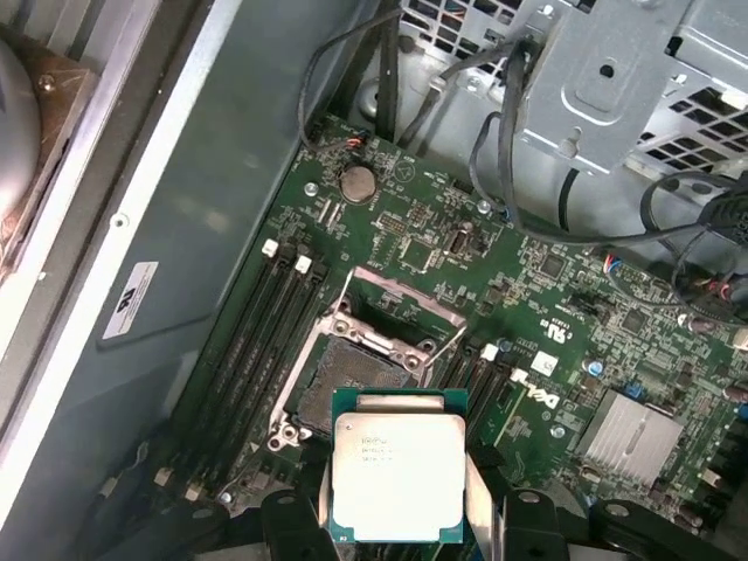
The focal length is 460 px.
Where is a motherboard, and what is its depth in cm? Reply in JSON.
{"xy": [382, 279], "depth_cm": 22.7}
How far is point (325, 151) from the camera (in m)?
0.272
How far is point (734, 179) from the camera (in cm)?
25.2
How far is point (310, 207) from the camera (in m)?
0.274
